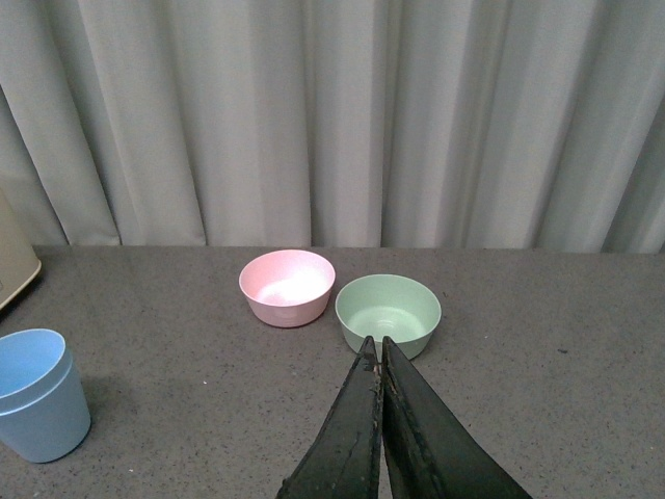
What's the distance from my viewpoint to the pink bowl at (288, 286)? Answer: Roughly 56.6 cm.
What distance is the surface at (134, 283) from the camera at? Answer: Roughly 58.6 cm.
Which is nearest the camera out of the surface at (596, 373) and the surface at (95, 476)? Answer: The surface at (95, 476).
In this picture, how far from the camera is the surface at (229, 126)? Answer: Roughly 56.5 cm.
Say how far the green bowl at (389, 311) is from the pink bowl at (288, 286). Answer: Roughly 14.2 cm.
